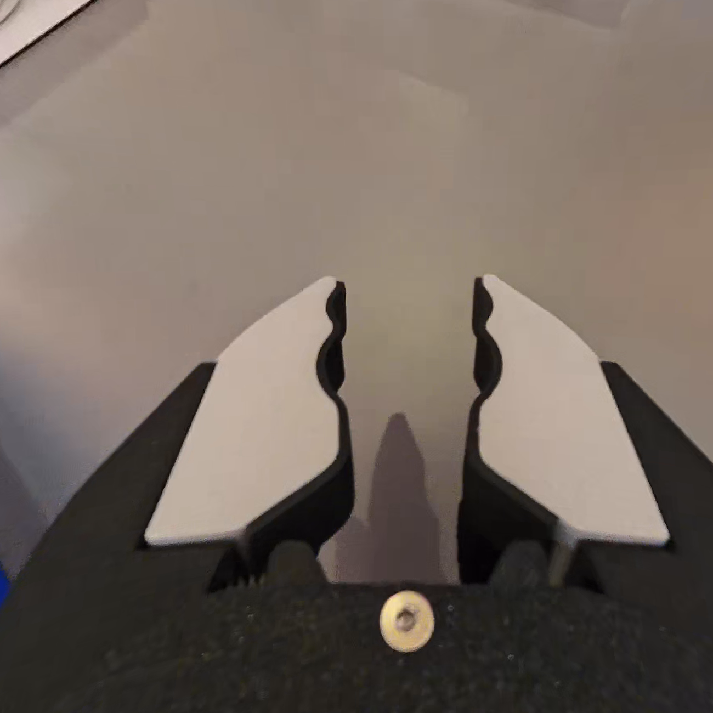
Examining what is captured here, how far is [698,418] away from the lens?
0.526ft

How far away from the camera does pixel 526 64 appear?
240 millimetres

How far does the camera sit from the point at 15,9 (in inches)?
14.84

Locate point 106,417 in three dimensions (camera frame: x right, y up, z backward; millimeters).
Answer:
(-113, -26, -227)

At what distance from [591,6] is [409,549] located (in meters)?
0.33

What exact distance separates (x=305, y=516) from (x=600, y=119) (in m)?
0.25

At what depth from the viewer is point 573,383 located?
8.3 cm

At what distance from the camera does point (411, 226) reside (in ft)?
0.73

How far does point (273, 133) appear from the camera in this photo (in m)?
0.27

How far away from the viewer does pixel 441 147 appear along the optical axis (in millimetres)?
234

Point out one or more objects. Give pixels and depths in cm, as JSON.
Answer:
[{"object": "grey counter", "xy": [401, 129], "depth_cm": 24.6}]

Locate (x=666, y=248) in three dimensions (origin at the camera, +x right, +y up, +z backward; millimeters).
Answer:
(145, 51, -184)

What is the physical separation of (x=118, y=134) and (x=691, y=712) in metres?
0.36

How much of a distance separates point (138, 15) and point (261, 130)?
183mm

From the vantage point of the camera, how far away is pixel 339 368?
114 mm
